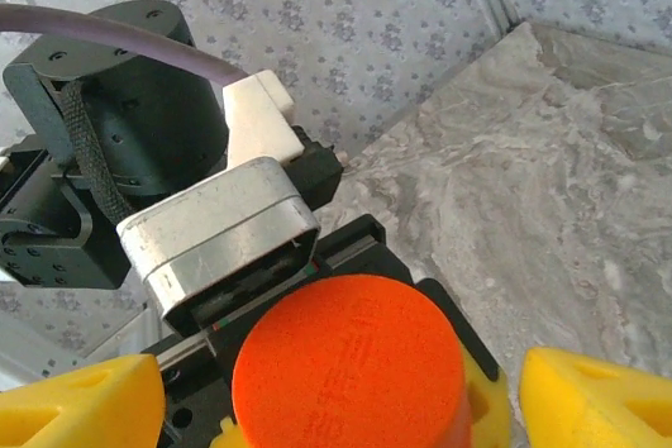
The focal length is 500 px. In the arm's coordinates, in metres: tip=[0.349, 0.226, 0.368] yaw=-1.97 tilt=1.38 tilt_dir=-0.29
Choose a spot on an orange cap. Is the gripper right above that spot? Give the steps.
Orange cap: pixel (349, 386)
Spot straight below the gripper: (353, 386)
Offset right in the picture ≈ -0.001 m
Offset up in the picture ≈ 0.001 m
Picture right, in the arm's axes = (cos(yaw), sin(yaw)) = (cos(-1.97), sin(-1.97)) = (-0.389, -0.921)
Picture up, in the arm's axes = (-sin(yaw), cos(yaw)) = (0.921, -0.389)
Move = offset right × picture right + offset up × picture up = -0.001 × (-0.389, -0.921) + 0.001 × (0.921, -0.389) = (0.001, 0.001) m
Goal = tip + move = (0.349, 0.226) + (0.001, 0.001) = (0.350, 0.227) m
Length of the move = √(0.001² + 0.001²) = 0.001 m
Lined up (within 0.02 m)? 0.001 < 0.02, so yes
